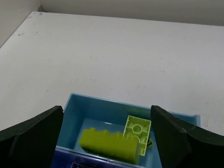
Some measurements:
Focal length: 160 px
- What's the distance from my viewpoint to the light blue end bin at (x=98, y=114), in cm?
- approx. 25.0 centimeters
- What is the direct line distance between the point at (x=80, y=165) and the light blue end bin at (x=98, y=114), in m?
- approx. 0.077 meters
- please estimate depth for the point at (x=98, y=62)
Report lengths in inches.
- approx. 14.1 inches
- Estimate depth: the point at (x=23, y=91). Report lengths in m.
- approx. 0.317 meters
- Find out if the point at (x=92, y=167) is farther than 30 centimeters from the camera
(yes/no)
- no
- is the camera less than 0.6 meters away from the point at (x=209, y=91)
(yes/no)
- yes
